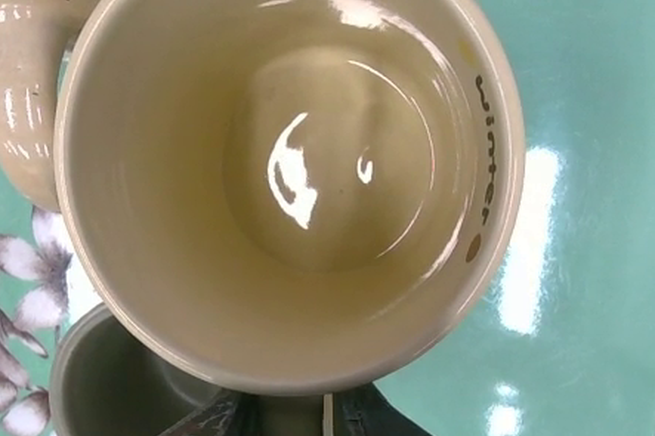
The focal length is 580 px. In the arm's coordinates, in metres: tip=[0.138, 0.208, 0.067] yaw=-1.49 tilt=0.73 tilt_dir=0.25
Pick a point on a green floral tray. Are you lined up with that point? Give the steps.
Green floral tray: pixel (598, 353)
Going straight down, the gripper lands at: (301, 384)
Offset right in the picture ≈ 0.091 m
Offset up in the picture ≈ -0.001 m
Picture right, in the arm's axes = (cos(yaw), sin(yaw)) = (cos(-1.49), sin(-1.49)) = (0.081, -0.997)
Picture up, in the arm's axes = (-sin(yaw), cos(yaw)) = (0.997, 0.081)
Move = offset right * picture right + offset up * picture up = 0.091 * (0.081, -0.997) + (-0.001) * (0.997, 0.081) = (0.006, -0.091) m
Target = tip + move = (0.138, 0.208) + (0.006, -0.091) = (0.144, 0.117) m
Distance to move = sqrt(0.006^2 + (-0.091)^2) = 0.091 m
Lined up (within 0.02 m)? 0.091 >= 0.02, so no
